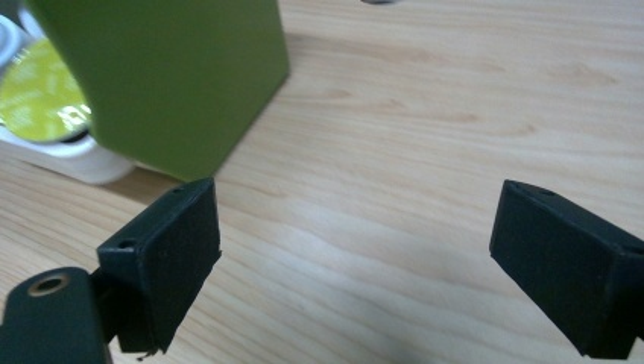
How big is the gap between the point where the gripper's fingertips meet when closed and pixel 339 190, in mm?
69

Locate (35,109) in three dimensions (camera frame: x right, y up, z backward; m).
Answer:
(-0.113, 0.028, -0.129)

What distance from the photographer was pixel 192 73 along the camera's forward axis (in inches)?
6.28

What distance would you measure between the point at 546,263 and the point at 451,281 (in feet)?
0.246

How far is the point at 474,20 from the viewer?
11.07 inches

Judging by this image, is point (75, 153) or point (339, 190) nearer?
point (75, 153)

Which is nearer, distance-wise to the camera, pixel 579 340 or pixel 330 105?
pixel 579 340

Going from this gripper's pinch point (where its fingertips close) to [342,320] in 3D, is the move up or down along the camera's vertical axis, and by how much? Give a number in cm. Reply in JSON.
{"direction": "down", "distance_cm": 5.2}

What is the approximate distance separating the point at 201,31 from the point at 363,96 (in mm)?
114

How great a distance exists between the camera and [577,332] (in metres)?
0.066

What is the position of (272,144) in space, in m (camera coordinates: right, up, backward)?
(-0.031, 0.023, -0.208)

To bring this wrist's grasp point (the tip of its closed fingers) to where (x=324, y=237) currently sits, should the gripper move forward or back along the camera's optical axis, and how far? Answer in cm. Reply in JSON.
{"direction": "forward", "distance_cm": 5.1}

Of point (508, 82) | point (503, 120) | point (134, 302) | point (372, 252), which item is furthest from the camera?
point (508, 82)

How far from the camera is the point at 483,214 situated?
163mm

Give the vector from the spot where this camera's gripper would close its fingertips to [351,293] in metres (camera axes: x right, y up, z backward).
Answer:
(0.004, -0.043, -0.032)

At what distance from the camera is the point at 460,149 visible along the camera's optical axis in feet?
0.627

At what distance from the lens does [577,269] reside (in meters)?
0.066

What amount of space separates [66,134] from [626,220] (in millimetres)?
244

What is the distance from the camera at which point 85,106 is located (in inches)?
4.93

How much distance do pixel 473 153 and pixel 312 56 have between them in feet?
0.498

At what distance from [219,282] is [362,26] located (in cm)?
24.7

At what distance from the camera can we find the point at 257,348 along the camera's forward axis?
135 millimetres

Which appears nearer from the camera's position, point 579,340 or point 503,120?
point 579,340

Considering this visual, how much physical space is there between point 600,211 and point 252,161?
0.183 meters

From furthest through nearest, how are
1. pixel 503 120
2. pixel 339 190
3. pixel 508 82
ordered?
1. pixel 508 82
2. pixel 503 120
3. pixel 339 190

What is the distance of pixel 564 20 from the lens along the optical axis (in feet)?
0.878

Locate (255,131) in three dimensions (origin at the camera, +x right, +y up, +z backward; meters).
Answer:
(-0.043, 0.033, -0.218)
